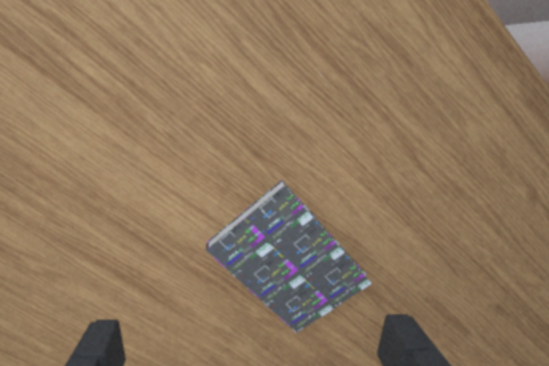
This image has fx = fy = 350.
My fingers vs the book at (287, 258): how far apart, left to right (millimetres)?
right by 59 mm
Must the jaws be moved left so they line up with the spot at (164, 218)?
yep
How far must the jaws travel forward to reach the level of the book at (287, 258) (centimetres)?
24.0 cm
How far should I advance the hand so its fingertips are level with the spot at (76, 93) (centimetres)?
26.3 cm
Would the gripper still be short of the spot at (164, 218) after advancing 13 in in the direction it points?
nope
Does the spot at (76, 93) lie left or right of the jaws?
left
